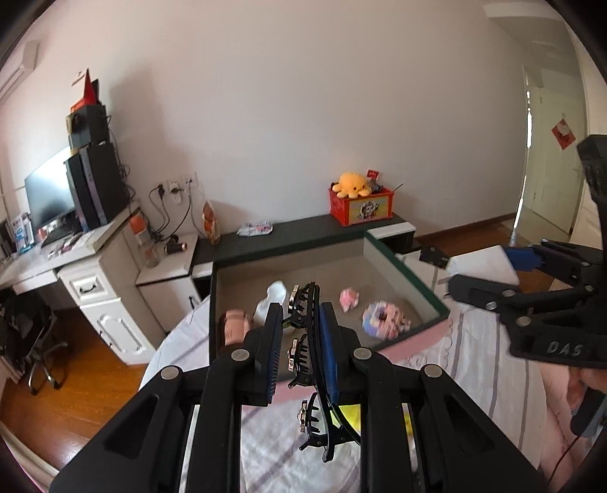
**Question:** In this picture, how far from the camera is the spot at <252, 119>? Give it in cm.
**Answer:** 106.0 cm

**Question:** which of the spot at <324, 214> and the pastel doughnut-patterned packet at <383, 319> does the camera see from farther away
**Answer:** The spot at <324, 214>

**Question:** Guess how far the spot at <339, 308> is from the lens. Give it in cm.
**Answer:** 33.3 cm

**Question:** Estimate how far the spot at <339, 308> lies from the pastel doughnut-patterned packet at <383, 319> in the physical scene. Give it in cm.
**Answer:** 7.3 cm

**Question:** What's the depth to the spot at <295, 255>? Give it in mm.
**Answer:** 409 mm

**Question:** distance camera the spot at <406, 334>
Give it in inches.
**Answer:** 8.7 in

